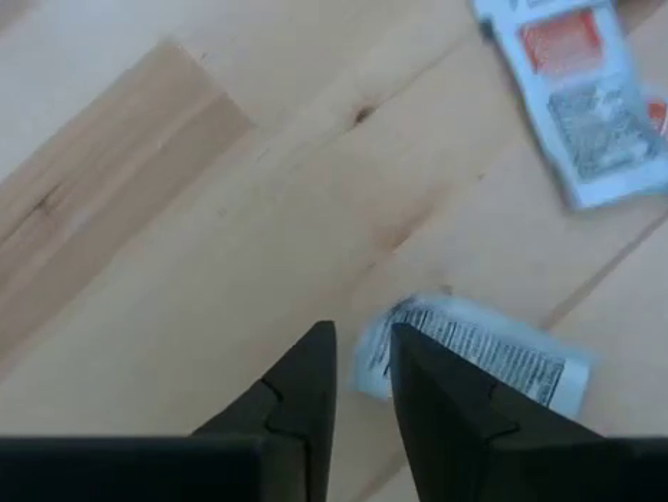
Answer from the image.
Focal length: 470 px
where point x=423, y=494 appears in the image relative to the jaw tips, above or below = Below
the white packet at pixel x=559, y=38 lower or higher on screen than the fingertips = Higher
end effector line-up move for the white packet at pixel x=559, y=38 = Right 5.5 cm, up 6.8 cm
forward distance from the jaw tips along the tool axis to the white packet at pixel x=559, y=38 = 4.5 cm
